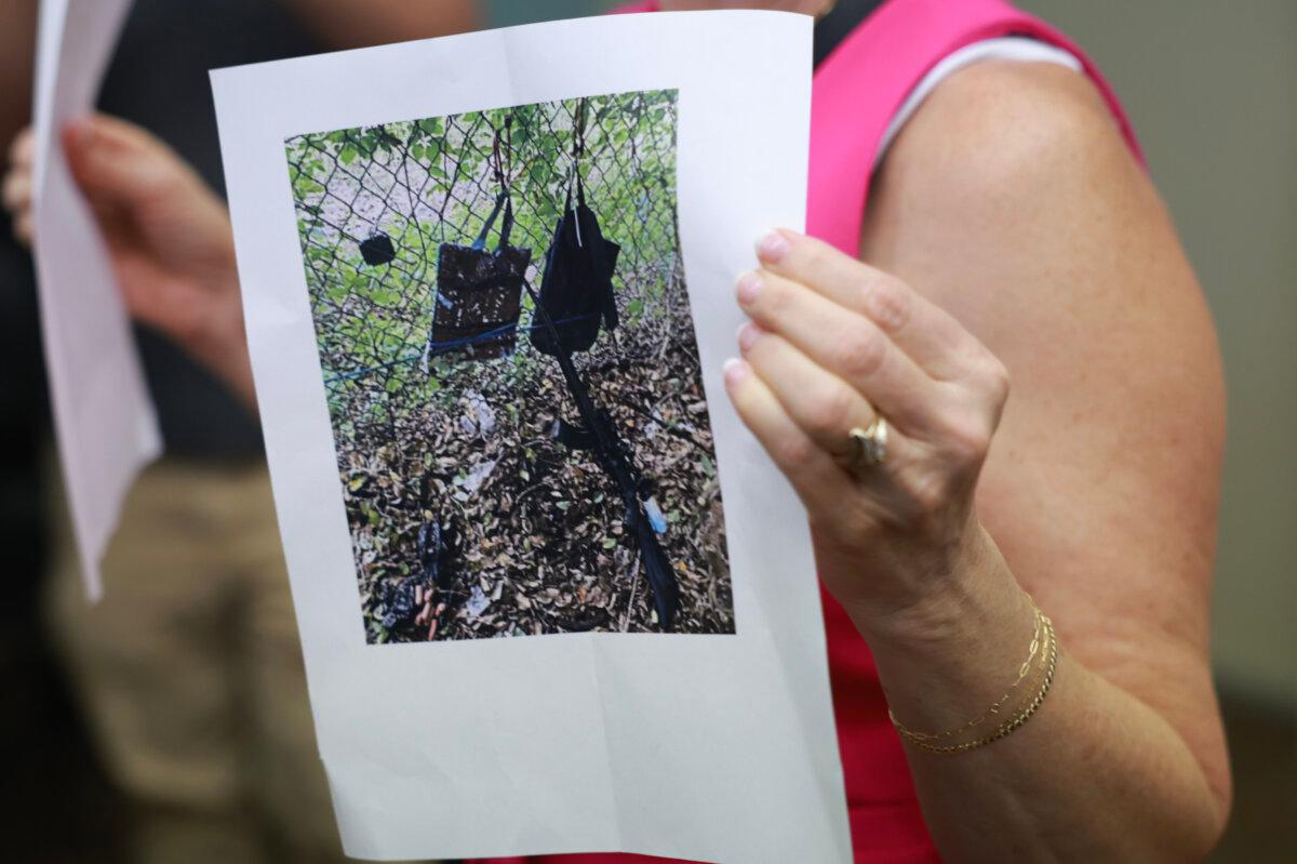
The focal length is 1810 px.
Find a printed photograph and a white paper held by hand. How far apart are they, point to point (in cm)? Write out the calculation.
Printed photograph: pixel (515, 370), depth ≈ 62.6 cm
White paper held by hand: pixel (537, 434), depth ≈ 63.2 cm
Gap across the image ≈ 2.3 cm
Depth gap = 63.2 - 62.6 = 0.6 cm
Straight-line distance = √(gap across the image² + depth gap²) = √(2.3² + 0.6²) = 2.4 cm
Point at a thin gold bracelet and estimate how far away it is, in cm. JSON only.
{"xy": [993, 707], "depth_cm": 61.0}
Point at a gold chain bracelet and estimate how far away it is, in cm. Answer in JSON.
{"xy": [1014, 718], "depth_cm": 61.2}
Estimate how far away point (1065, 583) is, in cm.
65.4
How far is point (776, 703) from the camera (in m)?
0.614
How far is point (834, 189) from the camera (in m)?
0.679
